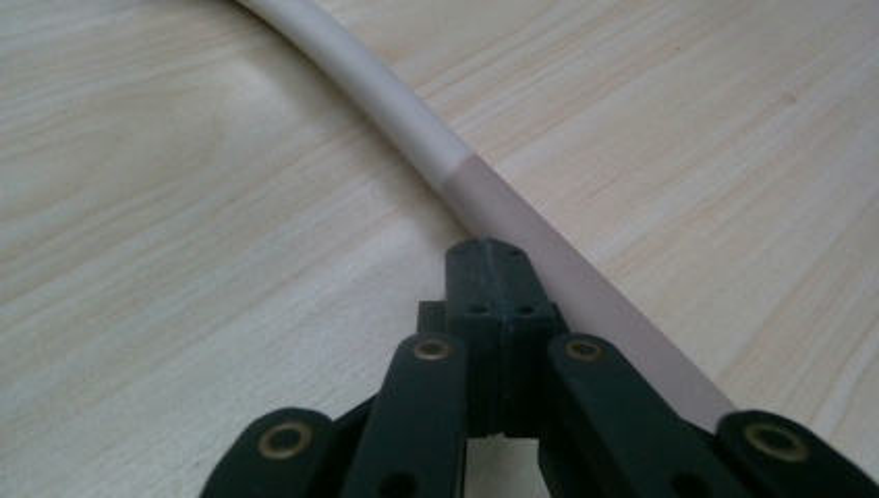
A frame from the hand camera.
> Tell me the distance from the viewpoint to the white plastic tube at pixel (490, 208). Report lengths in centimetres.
11.7 cm
